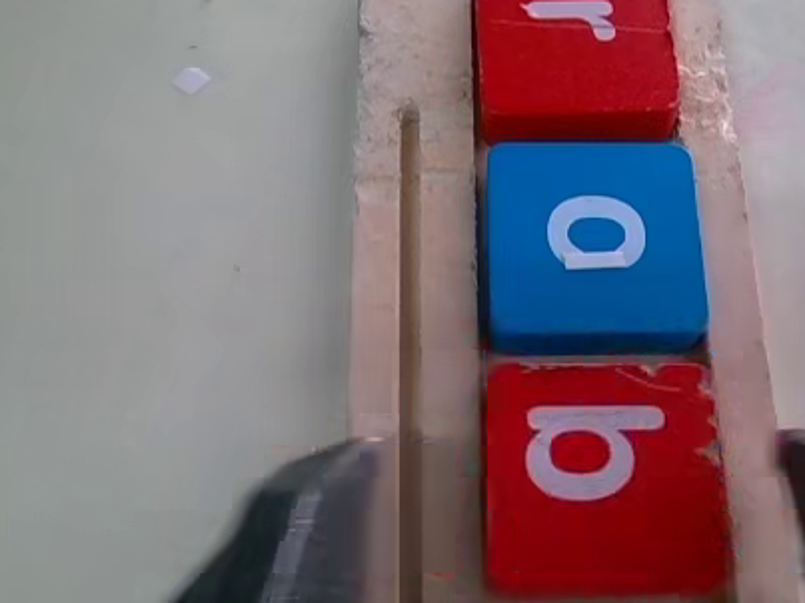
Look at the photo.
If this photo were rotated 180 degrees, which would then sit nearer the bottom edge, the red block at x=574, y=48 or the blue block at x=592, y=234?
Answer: The red block.
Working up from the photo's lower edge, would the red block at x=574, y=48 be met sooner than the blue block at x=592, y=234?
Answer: No.
